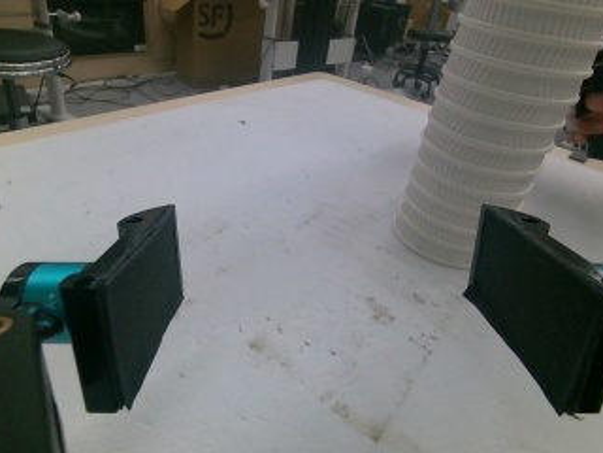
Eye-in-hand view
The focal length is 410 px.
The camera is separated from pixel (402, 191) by 37.3 cm.
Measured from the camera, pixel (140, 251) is 8.0 cm away.
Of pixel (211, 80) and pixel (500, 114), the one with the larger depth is pixel (211, 80).
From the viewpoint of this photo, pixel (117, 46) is 245.2 cm away.
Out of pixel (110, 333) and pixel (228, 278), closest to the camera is pixel (110, 333).
